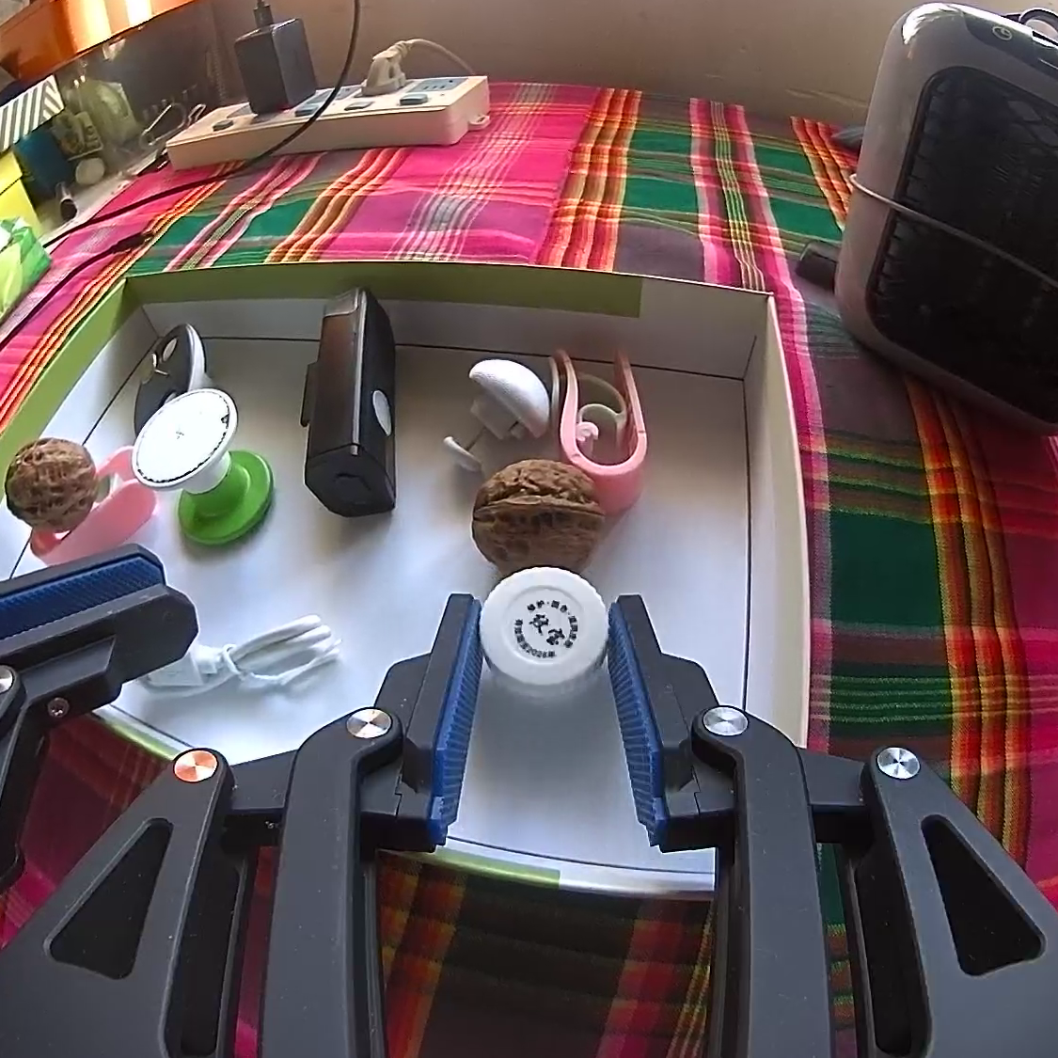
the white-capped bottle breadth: 2.5 centimetres
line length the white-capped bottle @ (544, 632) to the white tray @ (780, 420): 7.4 centimetres
